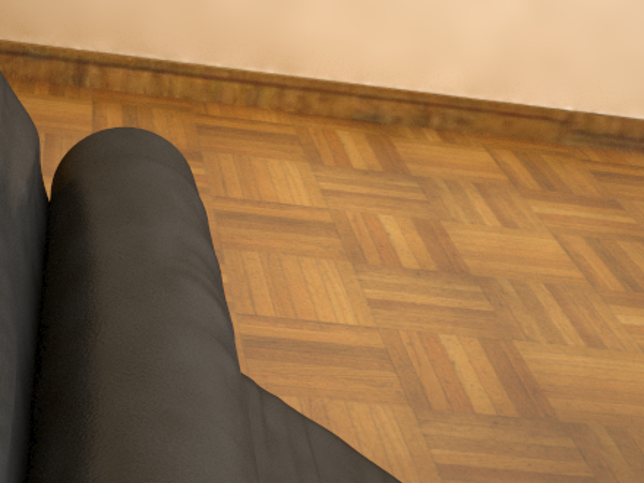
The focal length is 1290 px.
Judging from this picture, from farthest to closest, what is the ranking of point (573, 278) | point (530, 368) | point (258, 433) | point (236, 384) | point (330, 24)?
point (330, 24) → point (573, 278) → point (530, 368) → point (258, 433) → point (236, 384)

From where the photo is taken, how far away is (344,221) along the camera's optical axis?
9.33 ft

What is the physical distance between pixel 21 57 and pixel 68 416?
8.70 ft

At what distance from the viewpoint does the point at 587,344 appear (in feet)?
8.33

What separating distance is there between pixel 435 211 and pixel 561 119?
76cm

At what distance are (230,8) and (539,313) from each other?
3.93ft

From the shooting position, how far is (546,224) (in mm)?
3057

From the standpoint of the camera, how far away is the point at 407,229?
2877mm

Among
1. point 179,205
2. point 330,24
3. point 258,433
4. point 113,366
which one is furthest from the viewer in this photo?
point 330,24

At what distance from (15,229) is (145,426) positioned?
24 cm

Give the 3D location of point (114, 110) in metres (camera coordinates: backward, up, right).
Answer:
(-3.20, 0.32, -0.52)

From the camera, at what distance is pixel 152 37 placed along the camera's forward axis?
130 inches

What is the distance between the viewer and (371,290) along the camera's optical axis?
2567 millimetres

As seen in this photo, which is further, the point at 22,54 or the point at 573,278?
the point at 22,54

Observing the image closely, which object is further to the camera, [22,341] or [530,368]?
[530,368]

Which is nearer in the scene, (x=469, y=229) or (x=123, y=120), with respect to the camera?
(x=469, y=229)

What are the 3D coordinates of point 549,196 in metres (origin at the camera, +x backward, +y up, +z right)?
(-3.23, 0.11, 0.55)

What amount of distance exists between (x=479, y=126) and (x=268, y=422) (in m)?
2.45

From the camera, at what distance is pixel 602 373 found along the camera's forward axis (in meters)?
2.45

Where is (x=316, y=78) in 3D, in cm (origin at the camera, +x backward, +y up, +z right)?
(-343, 43, -1)

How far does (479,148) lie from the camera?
346 centimetres

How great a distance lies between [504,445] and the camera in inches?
85.0

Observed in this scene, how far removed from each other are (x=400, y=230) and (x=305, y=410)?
81 cm
